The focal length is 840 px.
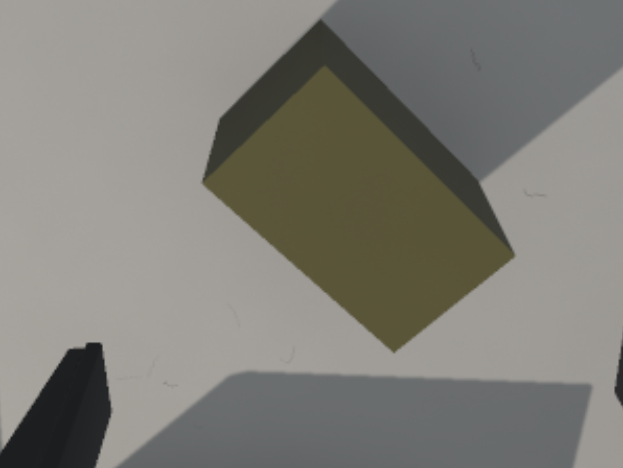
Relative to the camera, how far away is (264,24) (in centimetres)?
18.6

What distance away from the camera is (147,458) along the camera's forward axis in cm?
24.1

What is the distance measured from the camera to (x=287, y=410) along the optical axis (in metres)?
0.234

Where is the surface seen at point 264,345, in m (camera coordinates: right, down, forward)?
(-0.013, 0.030, 0.224)

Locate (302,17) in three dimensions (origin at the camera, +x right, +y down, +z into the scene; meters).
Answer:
(-0.002, -0.048, 0.186)

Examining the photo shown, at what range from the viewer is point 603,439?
0.787 ft

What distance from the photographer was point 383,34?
188 millimetres

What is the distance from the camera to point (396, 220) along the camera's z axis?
0.539ft

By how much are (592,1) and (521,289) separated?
0.074m

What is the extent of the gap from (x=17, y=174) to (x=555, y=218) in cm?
13.2

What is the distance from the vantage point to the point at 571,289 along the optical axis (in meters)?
0.218

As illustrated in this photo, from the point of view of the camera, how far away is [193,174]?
202 mm

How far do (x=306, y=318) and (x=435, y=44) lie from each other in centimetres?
7.8
